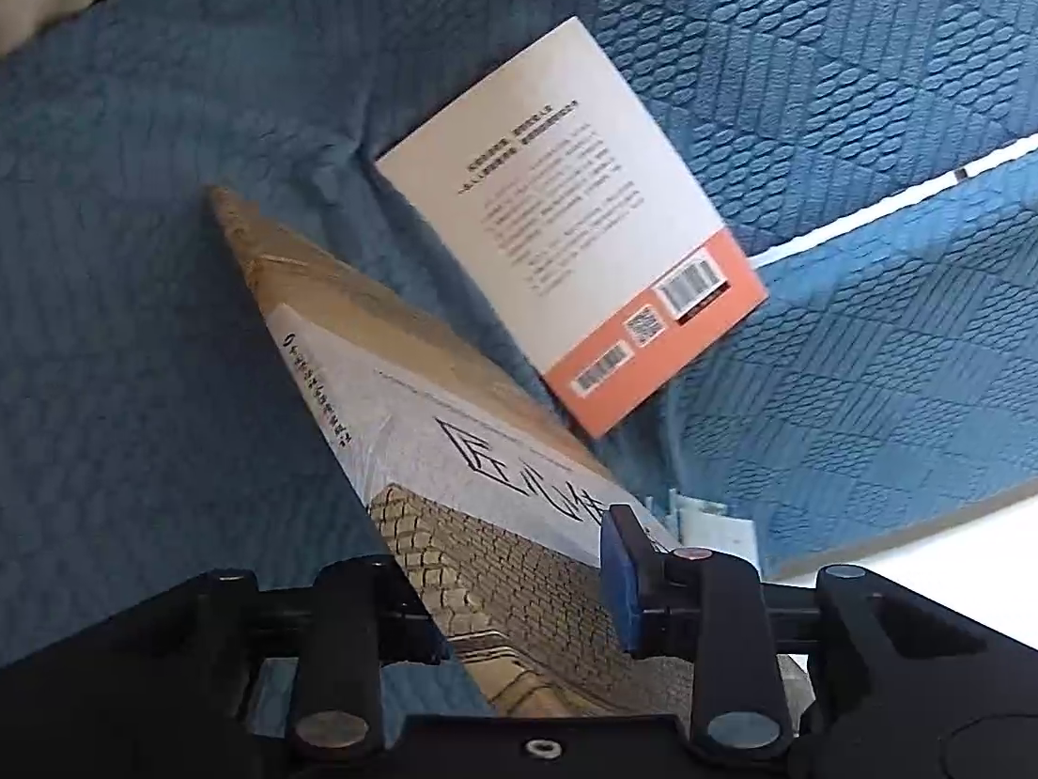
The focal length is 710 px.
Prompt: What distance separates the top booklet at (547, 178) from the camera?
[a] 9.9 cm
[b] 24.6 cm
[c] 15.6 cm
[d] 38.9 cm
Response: d

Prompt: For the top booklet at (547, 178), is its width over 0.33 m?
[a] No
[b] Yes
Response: a

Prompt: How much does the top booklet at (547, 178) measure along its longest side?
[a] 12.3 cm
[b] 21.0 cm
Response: b

